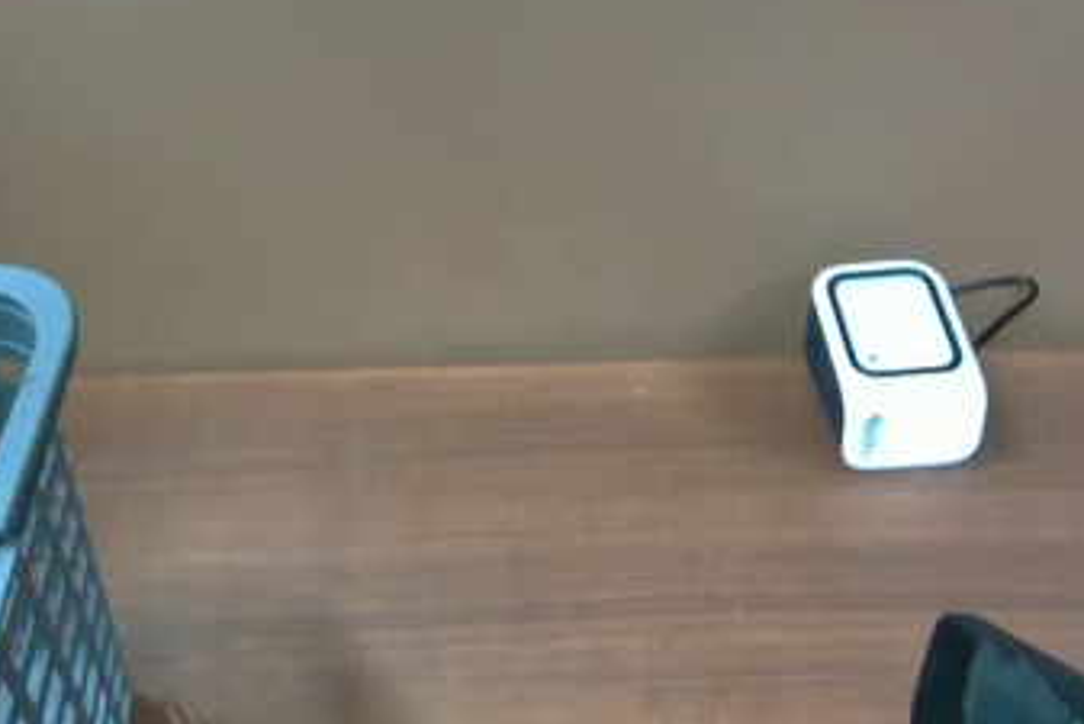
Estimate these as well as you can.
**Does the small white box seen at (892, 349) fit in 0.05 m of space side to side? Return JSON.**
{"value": false}

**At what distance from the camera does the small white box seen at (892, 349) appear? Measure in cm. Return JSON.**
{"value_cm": 67.5}

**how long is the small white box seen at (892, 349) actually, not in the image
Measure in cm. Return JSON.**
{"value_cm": 14.0}

